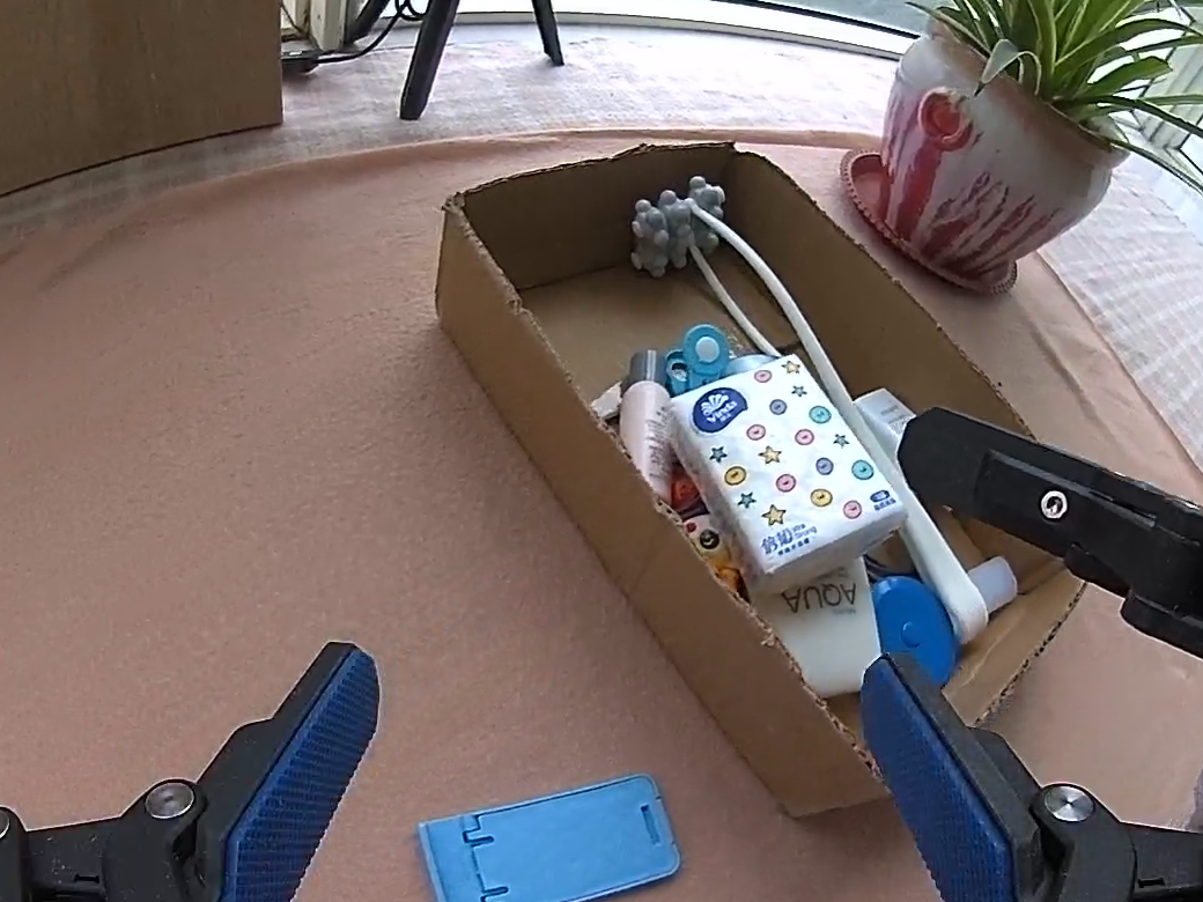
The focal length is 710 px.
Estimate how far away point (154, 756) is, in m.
0.17
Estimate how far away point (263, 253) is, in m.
0.29
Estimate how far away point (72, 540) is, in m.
0.20
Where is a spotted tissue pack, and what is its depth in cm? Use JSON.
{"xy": [787, 478], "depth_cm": 22.1}
